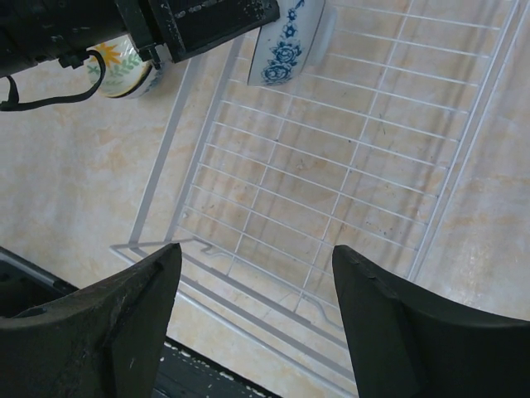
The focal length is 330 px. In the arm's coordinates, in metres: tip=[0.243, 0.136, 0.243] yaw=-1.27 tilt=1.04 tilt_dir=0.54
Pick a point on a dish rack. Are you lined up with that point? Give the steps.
Dish rack: pixel (349, 153)
Going straight down, the gripper lands at: (337, 243)
Gap right in the image: about 0.017 m
Gap up in the image: about 0.101 m
Image right, in the arm's axes = (cos(yaw), sin(yaw)) = (cos(-1.27), sin(-1.27)) = (0.296, -0.955)
Image up, in the arm's axes = (-sin(yaw), cos(yaw)) = (0.955, 0.296)
Move = gap right * image right + gap up * image up = 0.017 * (0.296, -0.955) + 0.101 * (0.955, 0.296) = (0.101, 0.014) m
Goal = tip + move = (0.243, 0.136) + (0.101, 0.014) = (0.344, 0.150) m
Distance to move = sqrt(0.101^2 + 0.014^2) = 0.102 m
Lined up (within 0.02 m)? 0.102 >= 0.02, so no
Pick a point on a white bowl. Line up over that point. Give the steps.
White bowl: pixel (282, 49)
Going straight down, the gripper lands at: (337, 243)
Gap right in the image: about -0.013 m
Gap up in the image: about 0.147 m
Image right, in the arm's axes = (cos(yaw), sin(yaw)) = (cos(-1.27), sin(-1.27)) = (0.296, -0.955)
Image up, in the arm's axes = (-sin(yaw), cos(yaw)) = (0.955, 0.296)
Move = gap right * image right + gap up * image up = -0.013 * (0.296, -0.955) + 0.147 * (0.955, 0.296) = (0.137, 0.056) m
Goal = tip + move = (0.243, 0.136) + (0.137, 0.056) = (0.380, 0.192) m
Distance to move = sqrt(0.137^2 + 0.056^2) = 0.148 m
Already lined up (within 0.02 m)? 0.148 >= 0.02, so no
